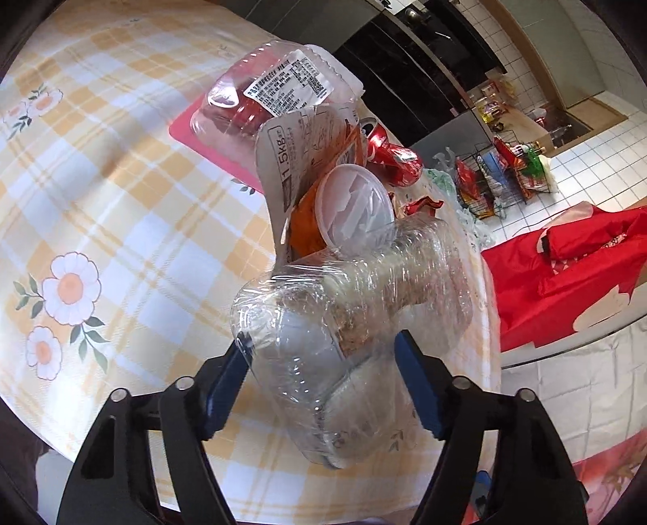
Question: What is the depth value of the red can at (392, 155)? A rough figure will do.
Answer: approx. 26 centimetres

Question: between point (138, 180) and the pink tray at (275, 93) which is further from camera
Answer: the pink tray at (275, 93)

Question: Seen from the camera, which is farther off, the torn paper pack at (299, 150) or point (345, 477)?
Answer: point (345, 477)

Question: Please tell me the depth of the white lid at (356, 202) as seen from the camera. A rough figure will do.
Answer: approx. 16 centimetres

